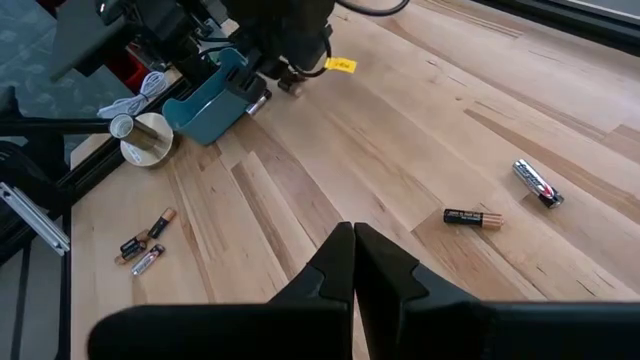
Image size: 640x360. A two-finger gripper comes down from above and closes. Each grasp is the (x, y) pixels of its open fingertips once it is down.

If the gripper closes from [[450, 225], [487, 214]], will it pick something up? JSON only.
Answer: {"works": false, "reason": "slips"}

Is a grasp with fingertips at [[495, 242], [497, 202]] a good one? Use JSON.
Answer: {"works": false, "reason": "slips"}

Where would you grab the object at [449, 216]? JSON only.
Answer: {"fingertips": [[471, 237], [472, 203]]}

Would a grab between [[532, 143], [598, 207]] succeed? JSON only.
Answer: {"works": false, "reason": "misses"}

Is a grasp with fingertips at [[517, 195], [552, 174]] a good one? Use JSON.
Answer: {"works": true}

